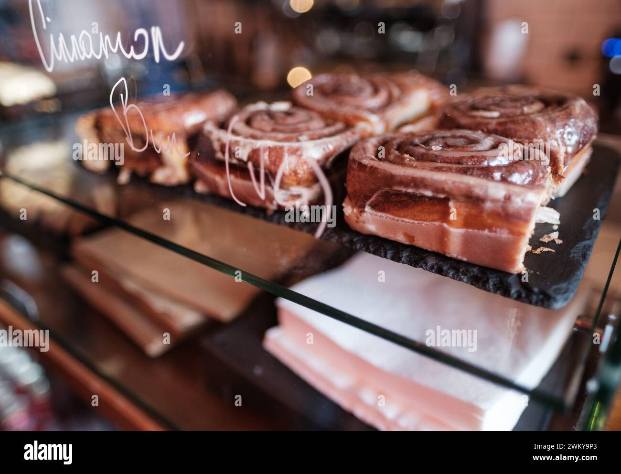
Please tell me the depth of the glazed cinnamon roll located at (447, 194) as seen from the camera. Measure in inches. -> I'd estimate 10.9 in.
